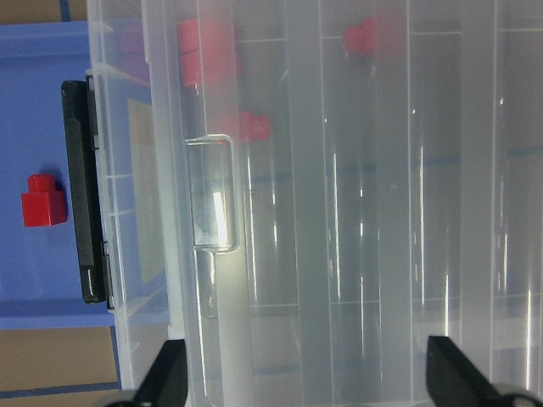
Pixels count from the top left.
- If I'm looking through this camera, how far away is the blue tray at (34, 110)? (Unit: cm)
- Looks like 44.5 cm.
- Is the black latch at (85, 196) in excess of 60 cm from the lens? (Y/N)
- N
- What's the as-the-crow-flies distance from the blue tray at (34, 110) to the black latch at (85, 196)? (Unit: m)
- The distance is about 0.209 m.
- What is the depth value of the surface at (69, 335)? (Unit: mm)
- Roughly 477 mm.
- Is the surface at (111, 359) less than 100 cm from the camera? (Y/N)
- Y
